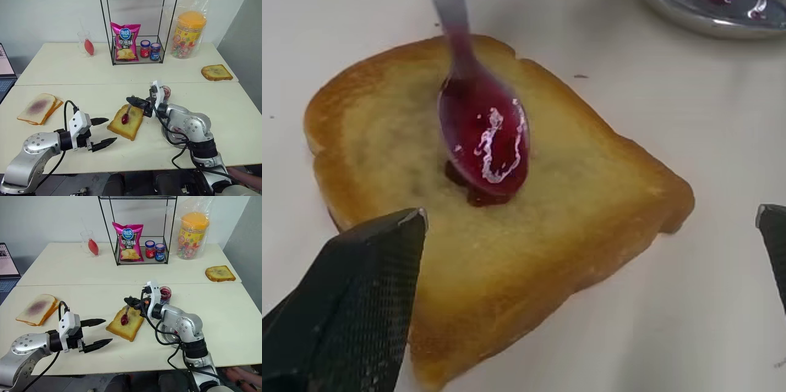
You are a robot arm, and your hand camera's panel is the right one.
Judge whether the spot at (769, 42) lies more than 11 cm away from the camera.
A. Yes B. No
A
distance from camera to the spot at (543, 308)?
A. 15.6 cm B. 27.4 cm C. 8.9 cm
A
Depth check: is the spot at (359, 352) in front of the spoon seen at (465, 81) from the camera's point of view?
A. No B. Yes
B
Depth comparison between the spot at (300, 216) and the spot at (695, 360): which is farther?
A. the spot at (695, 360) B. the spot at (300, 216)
B
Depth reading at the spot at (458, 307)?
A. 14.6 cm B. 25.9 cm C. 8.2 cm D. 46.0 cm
A
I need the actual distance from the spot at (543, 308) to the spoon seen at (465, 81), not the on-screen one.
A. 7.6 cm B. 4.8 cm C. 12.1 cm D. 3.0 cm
A
